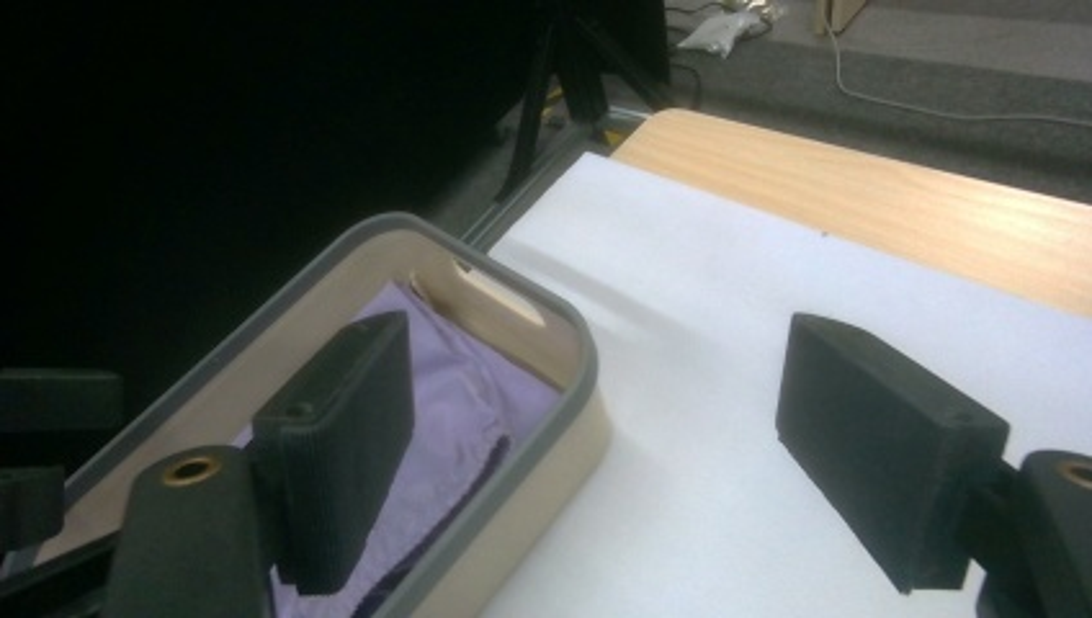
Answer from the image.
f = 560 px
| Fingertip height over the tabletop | 19.9 cm |
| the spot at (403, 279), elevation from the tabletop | 4.4 cm |
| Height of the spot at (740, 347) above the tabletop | 0.0 cm |
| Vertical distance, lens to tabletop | 29.1 cm |
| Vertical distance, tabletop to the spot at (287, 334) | 7.0 cm |
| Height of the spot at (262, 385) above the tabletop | 5.5 cm |
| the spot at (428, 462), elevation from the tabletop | 1.8 cm |
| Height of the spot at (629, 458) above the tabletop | 0.0 cm |
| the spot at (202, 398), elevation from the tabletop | 7.7 cm |
